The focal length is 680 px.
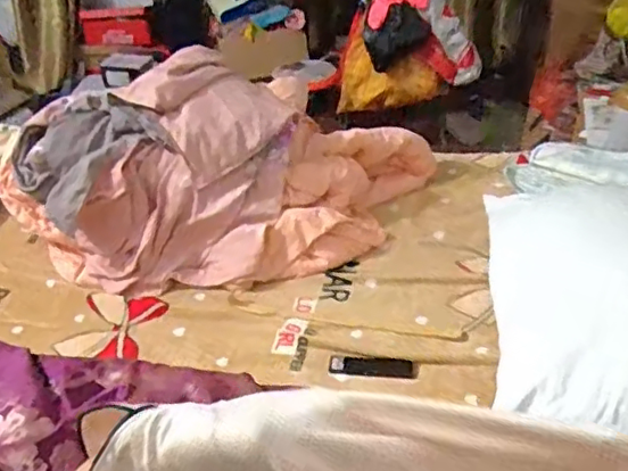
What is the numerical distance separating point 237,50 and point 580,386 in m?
2.231

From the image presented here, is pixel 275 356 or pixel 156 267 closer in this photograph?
pixel 275 356

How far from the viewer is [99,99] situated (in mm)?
1479

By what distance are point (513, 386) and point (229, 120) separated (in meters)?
0.763

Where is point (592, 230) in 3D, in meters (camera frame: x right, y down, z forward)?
(0.481, -0.009, 1.228)

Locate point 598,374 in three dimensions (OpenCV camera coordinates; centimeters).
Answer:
(40.3, 19.8, 100.3)

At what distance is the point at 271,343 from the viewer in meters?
1.297

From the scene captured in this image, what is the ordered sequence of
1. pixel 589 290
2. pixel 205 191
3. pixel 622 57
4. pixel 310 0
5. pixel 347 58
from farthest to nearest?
pixel 310 0, pixel 347 58, pixel 622 57, pixel 205 191, pixel 589 290

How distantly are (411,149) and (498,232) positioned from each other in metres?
0.319

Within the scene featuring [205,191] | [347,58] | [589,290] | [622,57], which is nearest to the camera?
[589,290]

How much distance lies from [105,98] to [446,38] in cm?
134.3

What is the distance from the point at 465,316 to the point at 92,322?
2.429ft

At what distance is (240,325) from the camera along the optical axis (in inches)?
52.57

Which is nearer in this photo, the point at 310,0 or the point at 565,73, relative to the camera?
the point at 565,73

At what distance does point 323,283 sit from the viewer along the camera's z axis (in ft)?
4.659

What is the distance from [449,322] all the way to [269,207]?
1.470ft

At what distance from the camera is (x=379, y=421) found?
1.177ft

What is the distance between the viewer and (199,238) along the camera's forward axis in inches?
56.50

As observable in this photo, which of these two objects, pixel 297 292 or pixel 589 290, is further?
pixel 297 292

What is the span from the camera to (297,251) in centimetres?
143.0

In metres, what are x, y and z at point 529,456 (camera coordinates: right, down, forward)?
(0.112, 0.115, 0.363)

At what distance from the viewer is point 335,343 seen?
128.7cm

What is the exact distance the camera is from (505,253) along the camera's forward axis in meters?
1.338
